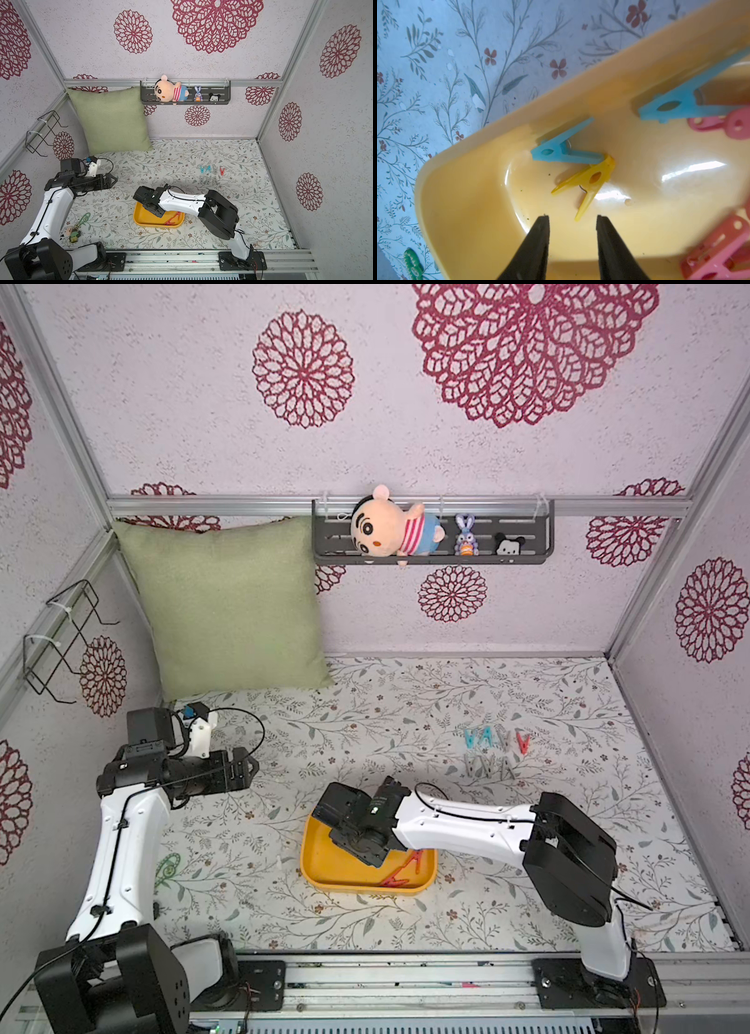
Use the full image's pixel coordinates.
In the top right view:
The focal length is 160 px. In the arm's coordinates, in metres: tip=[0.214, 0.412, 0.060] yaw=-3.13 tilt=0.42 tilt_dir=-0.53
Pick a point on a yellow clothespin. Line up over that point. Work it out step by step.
Yellow clothespin: at (595, 178)
Where the gripper would land: (588, 193)
Gap right in the picture ≈ 0.005 m
Gap up in the picture ≈ 0.015 m
Picture right, in the arm's axes = (cos(yaw), sin(yaw)) = (cos(-3.13), sin(-3.13)) = (-1.000, -0.012)
Picture up, in the arm's axes = (-sin(yaw), cos(yaw)) = (0.012, -1.000)
Move = gap right * picture right + gap up * picture up = 0.005 * (-1.000, -0.012) + 0.015 * (0.012, -1.000) = (-0.005, -0.015) m
Goal = tip + move = (0.214, 0.412) + (-0.005, -0.015) = (0.209, 0.397) m
Distance to move = sqrt((-0.005)^2 + (-0.015)^2) = 0.016 m
Lined up before the move (within 0.02 m)? 0.016 < 0.02, so yes
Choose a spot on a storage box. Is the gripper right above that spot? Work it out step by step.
Storage box: at (459, 194)
Where the gripper would land: (588, 193)
Gap right in the picture ≈ -0.091 m
Gap up in the picture ≈ 0.003 m
Picture right, in the arm's axes = (cos(yaw), sin(yaw)) = (cos(-3.13), sin(-3.13)) = (-1.000, -0.012)
Picture up, in the arm's axes = (-sin(yaw), cos(yaw)) = (0.012, -1.000)
Move = gap right * picture right + gap up * picture up = -0.091 * (-1.000, -0.012) + 0.003 * (0.012, -1.000) = (0.091, -0.002) m
Goal = tip + move = (0.214, 0.412) + (0.091, -0.002) = (0.305, 0.410) m
Distance to move = sqrt(0.091^2 + (-0.002)^2) = 0.091 m
Lined up (within 0.02 m)? 0.091 >= 0.02, so no
